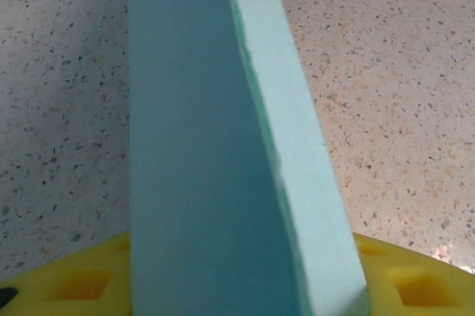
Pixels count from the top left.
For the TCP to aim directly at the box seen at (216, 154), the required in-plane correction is 0.6 centimetres left and 3.7 centimetres up.
